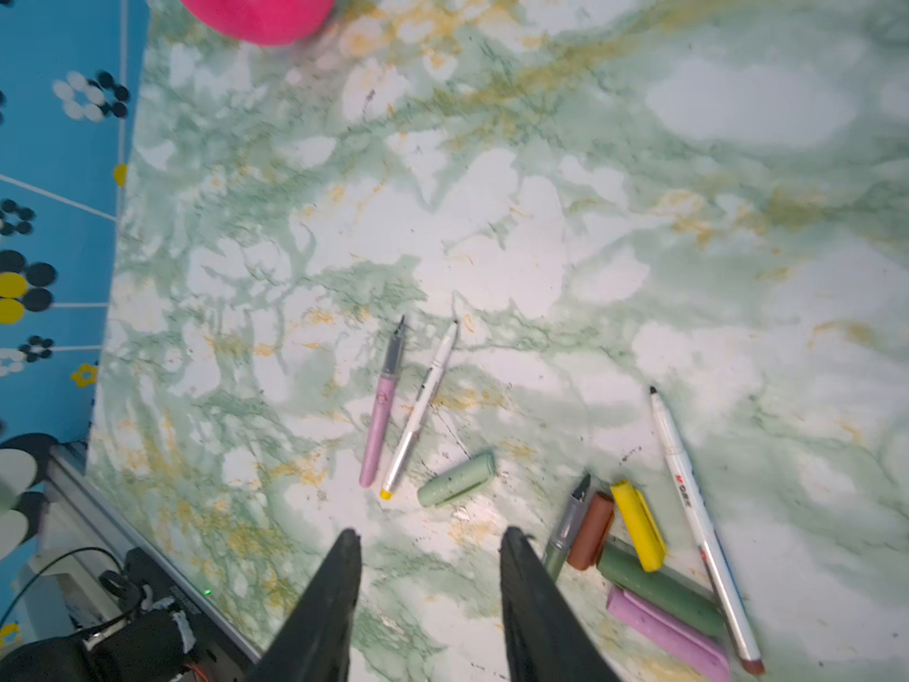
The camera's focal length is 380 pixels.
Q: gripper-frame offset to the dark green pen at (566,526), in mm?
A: right: 81 millimetres, then down: 104 millimetres, then forward: 85 millimetres
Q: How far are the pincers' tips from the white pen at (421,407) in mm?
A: 163 millimetres
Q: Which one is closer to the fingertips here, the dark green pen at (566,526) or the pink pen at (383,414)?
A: the dark green pen
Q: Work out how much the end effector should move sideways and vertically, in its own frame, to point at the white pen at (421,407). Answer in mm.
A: left: 1 millimetre, then down: 71 millimetres
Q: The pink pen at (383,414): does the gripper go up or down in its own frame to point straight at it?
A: down
